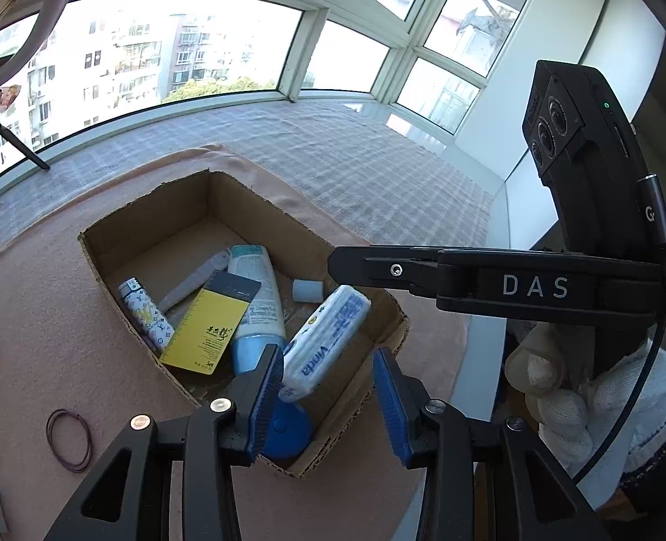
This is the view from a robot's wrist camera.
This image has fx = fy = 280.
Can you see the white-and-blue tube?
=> yes
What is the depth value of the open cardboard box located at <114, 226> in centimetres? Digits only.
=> 19.7
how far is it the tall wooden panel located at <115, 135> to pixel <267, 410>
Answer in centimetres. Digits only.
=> can't see any tall wooden panel
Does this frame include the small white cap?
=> yes
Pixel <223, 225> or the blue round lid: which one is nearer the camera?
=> blue round lid
